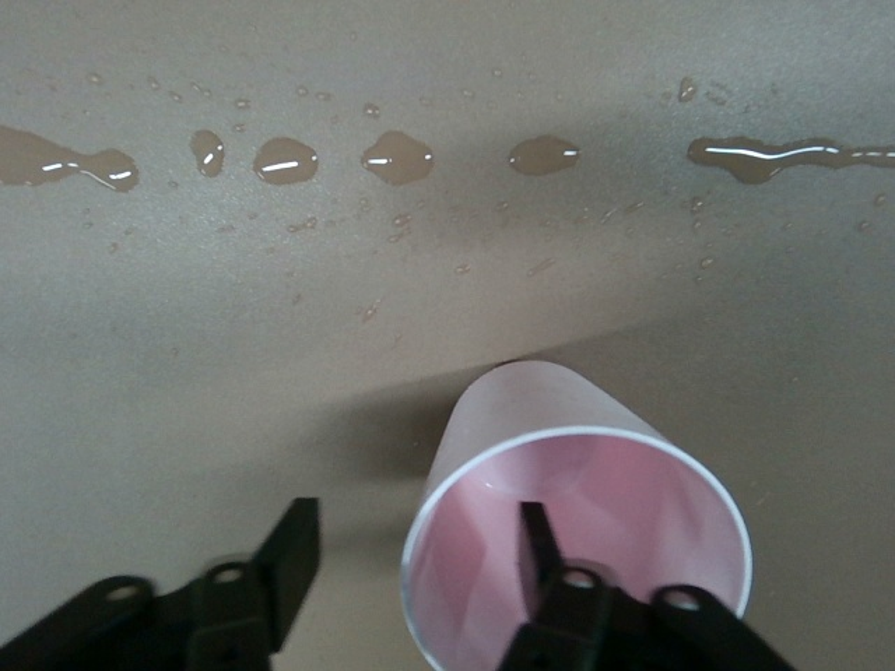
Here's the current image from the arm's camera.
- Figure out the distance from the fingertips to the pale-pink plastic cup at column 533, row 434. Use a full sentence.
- The distance from the fingertips to the pale-pink plastic cup at column 533, row 434 is 0.073 metres.
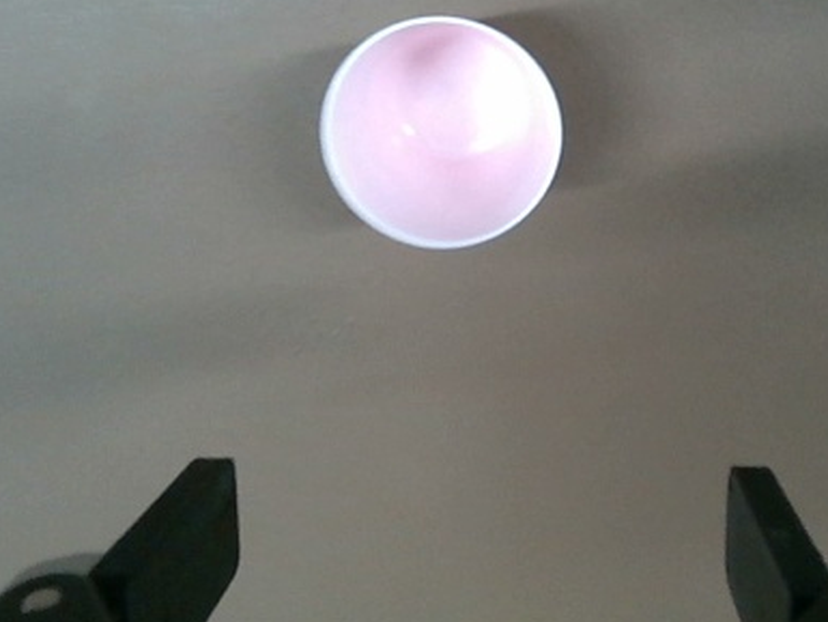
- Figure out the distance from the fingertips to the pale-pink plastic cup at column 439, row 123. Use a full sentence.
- The distance from the fingertips to the pale-pink plastic cup at column 439, row 123 is 0.213 metres.
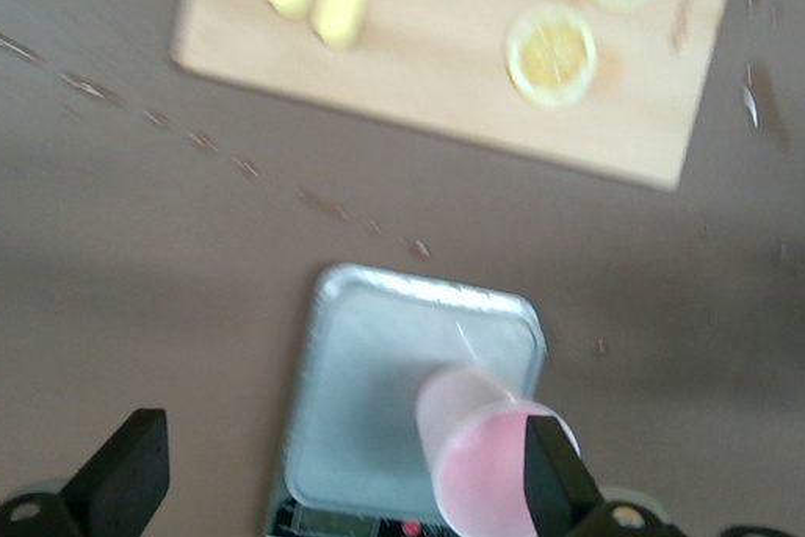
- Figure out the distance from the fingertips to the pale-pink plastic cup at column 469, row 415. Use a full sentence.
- The distance from the fingertips to the pale-pink plastic cup at column 469, row 415 is 0.141 metres.
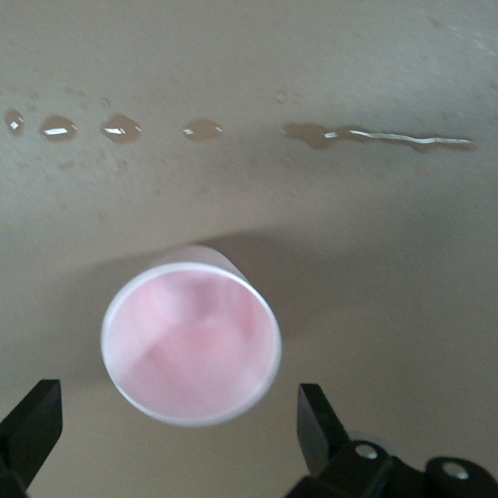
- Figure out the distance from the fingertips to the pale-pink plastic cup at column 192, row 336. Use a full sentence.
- The distance from the fingertips to the pale-pink plastic cup at column 192, row 336 is 0.092 metres.
